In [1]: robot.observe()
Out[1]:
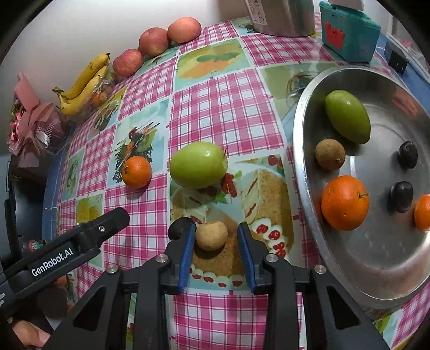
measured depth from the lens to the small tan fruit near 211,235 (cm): 12.0
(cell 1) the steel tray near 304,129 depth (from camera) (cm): 10.3
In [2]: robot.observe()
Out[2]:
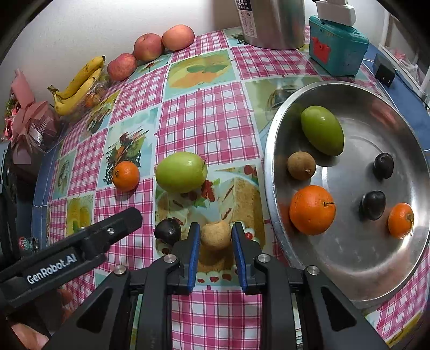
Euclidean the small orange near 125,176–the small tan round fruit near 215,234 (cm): 12.4
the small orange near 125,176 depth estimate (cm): 17.1
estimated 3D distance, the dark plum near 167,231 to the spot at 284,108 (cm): 15.9
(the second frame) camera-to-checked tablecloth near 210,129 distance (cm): 18.5
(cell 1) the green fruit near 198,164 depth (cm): 12.3
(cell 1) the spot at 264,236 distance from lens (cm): 12.6
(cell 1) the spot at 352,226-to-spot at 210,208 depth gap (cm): 6.9
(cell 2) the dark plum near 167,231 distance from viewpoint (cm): 14.5
